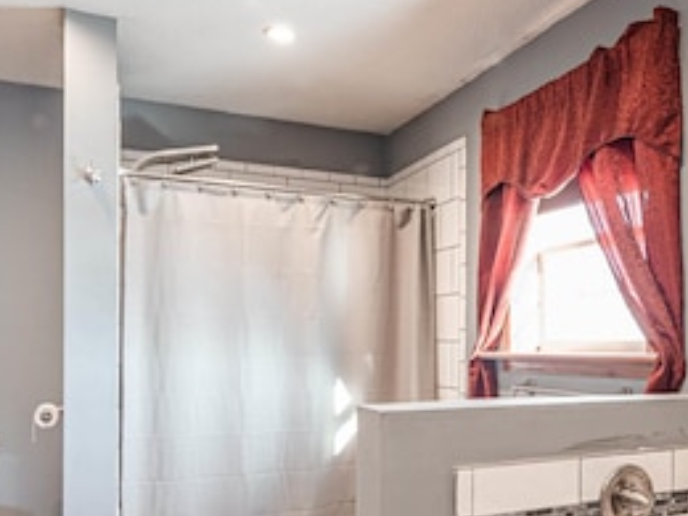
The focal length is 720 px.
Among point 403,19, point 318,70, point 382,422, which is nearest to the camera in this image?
point 382,422

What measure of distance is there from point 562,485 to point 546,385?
112 cm

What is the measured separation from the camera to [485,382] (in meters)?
3.02

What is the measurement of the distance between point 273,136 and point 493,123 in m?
1.53

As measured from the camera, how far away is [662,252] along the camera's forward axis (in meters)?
2.01

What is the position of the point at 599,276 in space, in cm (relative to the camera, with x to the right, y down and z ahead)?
(96, 7, 259)

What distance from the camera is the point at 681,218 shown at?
200cm

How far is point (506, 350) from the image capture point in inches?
115

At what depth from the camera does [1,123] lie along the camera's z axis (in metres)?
3.87

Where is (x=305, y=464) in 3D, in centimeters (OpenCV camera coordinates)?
(-16, 95, 326)

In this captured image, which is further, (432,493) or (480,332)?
(480,332)

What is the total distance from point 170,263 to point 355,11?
1261 mm

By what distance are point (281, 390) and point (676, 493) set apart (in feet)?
6.47

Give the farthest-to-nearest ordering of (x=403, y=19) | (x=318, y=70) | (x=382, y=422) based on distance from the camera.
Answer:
(x=318, y=70)
(x=403, y=19)
(x=382, y=422)

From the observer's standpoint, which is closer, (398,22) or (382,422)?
(382,422)

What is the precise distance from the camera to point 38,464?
3662 mm

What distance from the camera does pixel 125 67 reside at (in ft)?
11.9

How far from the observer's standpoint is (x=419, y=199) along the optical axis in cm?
373

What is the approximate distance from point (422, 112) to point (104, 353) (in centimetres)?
198

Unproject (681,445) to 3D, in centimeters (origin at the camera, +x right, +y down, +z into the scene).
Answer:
(89, 49, 171)

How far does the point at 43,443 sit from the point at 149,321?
990mm

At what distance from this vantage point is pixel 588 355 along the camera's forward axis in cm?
238

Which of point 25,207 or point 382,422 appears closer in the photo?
point 382,422
